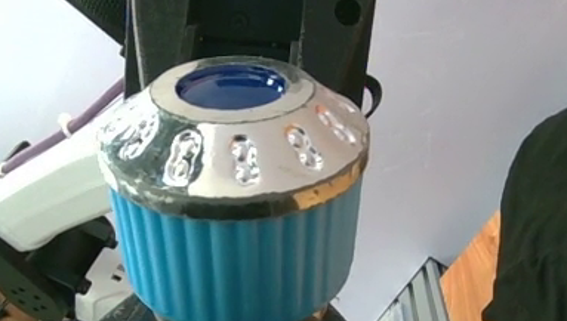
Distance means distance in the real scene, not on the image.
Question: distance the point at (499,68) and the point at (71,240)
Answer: 499mm

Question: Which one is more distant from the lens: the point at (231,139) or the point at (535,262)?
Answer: the point at (535,262)

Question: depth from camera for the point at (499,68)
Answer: 733mm

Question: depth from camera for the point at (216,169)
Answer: 79mm

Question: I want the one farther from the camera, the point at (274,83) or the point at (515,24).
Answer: the point at (515,24)

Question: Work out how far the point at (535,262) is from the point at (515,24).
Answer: 293mm

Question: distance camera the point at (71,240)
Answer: 510mm

